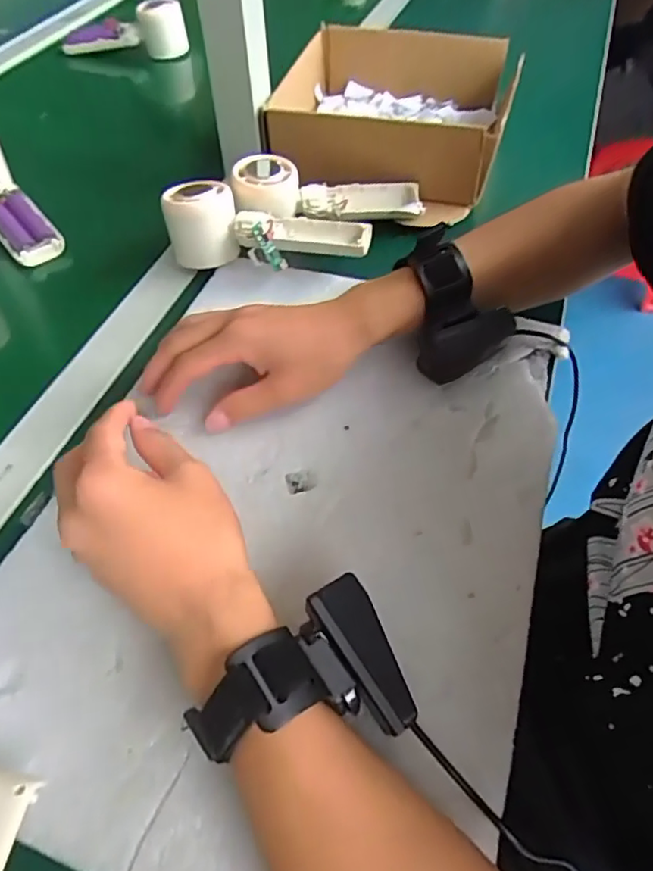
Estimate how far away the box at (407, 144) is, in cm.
59.1
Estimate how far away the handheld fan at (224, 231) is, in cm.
47.8
